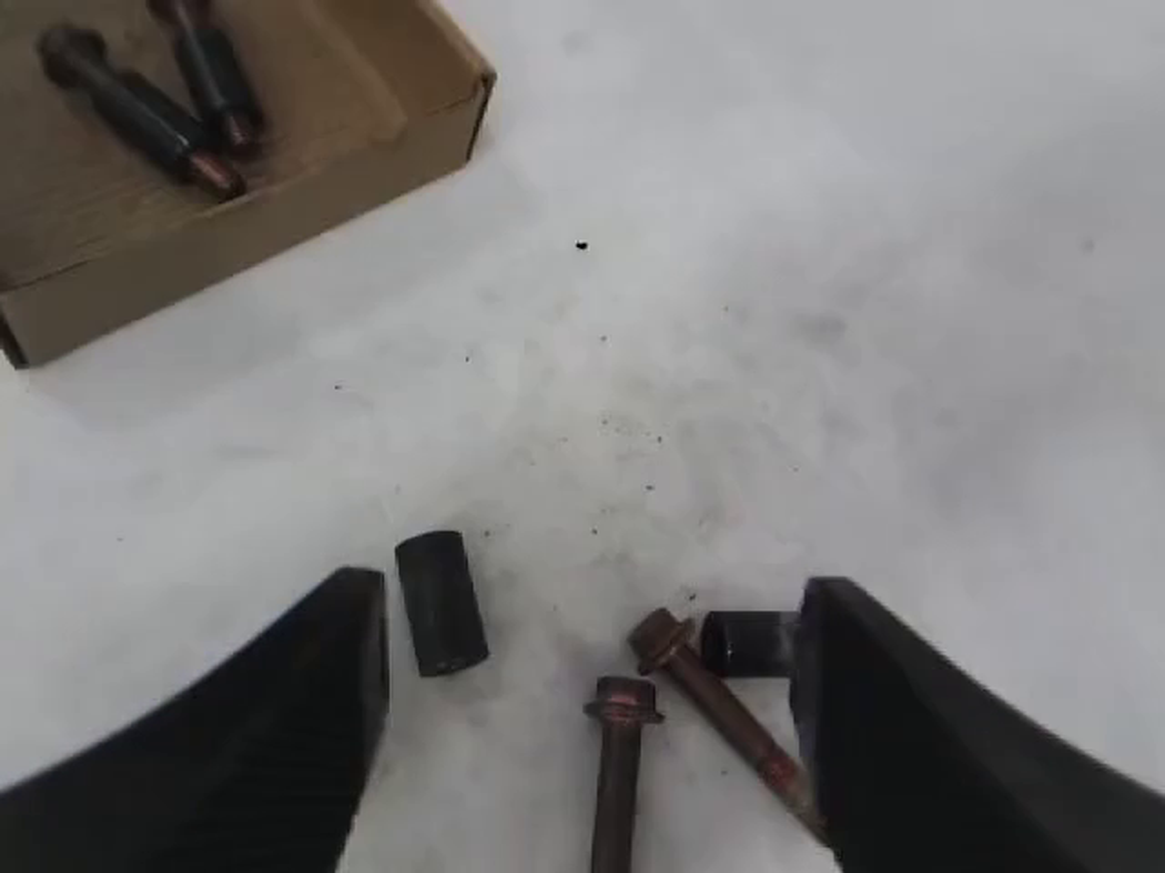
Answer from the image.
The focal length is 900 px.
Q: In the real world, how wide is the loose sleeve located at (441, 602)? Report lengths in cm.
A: 1.8 cm
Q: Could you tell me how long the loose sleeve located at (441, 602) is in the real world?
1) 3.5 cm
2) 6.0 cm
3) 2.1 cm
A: 1)
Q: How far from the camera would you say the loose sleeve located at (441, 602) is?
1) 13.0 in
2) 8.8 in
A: 2)
